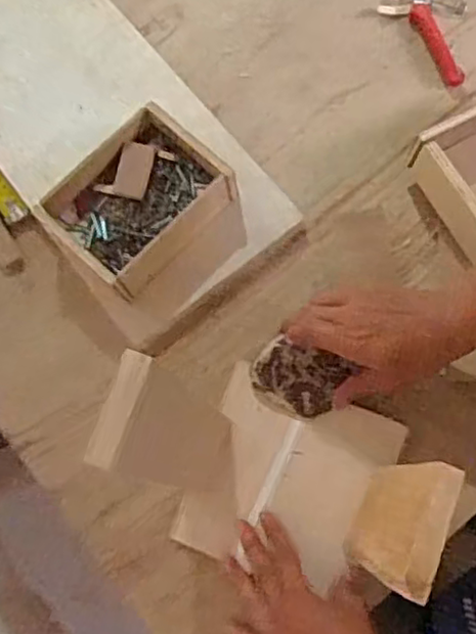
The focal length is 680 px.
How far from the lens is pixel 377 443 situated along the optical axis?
0.572 m

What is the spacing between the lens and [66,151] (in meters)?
0.672

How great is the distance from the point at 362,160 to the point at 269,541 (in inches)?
14.16

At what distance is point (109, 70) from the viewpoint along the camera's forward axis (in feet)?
2.259

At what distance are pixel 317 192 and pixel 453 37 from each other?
21.5cm

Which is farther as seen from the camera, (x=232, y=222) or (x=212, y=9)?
(x=212, y=9)

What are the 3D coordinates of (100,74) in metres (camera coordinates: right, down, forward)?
(-0.132, -0.238, 0.689)

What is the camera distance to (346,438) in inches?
22.62

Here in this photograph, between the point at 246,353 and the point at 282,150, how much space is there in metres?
0.204

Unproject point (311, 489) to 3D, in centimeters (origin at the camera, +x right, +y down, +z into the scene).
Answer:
(6.2, 14.4, 56.4)

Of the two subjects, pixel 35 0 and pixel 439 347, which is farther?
pixel 35 0

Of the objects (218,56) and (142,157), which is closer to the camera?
(142,157)

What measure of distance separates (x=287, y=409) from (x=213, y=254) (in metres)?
0.153

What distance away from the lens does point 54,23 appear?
712mm

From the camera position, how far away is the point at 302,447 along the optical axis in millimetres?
575

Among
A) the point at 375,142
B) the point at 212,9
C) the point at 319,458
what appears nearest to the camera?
the point at 319,458

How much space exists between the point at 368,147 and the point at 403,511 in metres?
0.385

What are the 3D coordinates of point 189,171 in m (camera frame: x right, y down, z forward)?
(-0.041, -0.130, 0.617)

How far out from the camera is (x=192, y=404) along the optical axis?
59.1cm

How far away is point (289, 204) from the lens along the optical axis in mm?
634

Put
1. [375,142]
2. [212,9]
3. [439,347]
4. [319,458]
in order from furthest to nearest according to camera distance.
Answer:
[212,9] > [375,142] > [319,458] > [439,347]

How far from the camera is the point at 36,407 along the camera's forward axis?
61.4 cm

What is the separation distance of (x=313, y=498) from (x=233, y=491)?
0.067 metres
